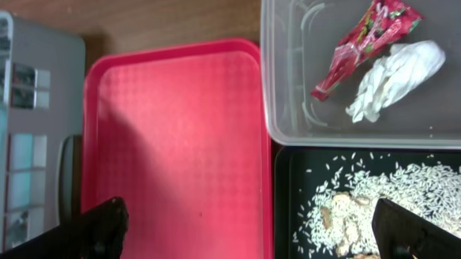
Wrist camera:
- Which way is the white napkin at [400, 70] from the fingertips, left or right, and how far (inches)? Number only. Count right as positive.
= +5.7
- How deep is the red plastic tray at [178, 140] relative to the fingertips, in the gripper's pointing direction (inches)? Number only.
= 9.4
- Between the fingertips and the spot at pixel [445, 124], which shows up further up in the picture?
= the spot at pixel [445, 124]
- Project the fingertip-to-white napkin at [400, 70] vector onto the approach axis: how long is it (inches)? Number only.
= 6.8
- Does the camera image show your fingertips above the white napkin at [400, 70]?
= no
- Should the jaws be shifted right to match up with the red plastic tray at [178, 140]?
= no
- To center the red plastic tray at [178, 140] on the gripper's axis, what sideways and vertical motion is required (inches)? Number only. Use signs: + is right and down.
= (-4.0, +4.3)
